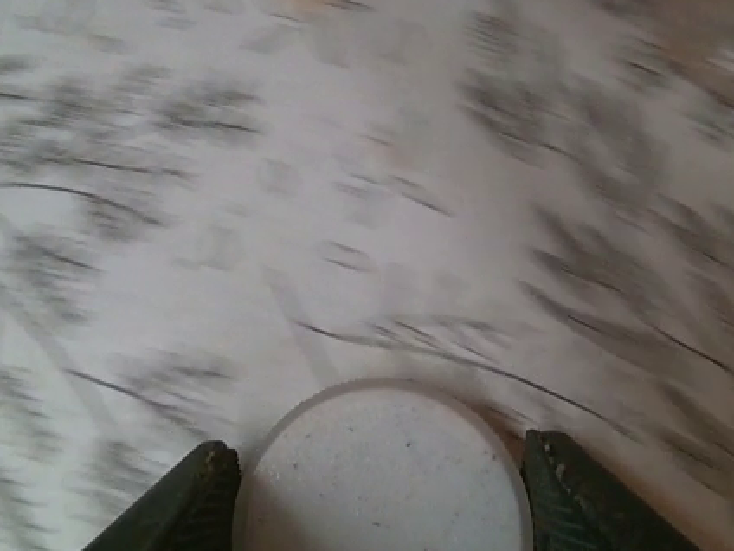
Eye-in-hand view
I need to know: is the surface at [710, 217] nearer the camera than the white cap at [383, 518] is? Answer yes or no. no
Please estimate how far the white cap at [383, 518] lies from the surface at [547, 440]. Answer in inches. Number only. 0.9
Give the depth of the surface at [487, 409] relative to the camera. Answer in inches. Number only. 4.0
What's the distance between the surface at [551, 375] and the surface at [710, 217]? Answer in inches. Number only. 1.5
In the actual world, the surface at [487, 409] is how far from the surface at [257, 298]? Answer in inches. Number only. 1.6
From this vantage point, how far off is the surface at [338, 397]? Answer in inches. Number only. 3.7
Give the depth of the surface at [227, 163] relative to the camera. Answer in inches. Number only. 4.5
